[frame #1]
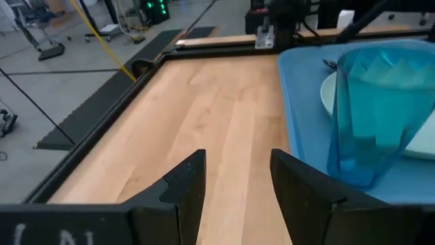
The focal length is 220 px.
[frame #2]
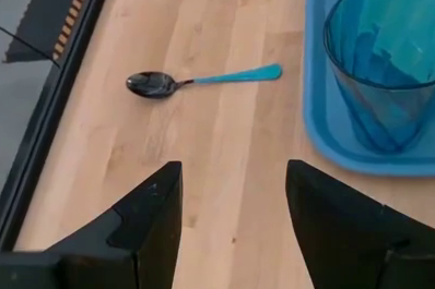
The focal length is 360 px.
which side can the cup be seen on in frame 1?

right

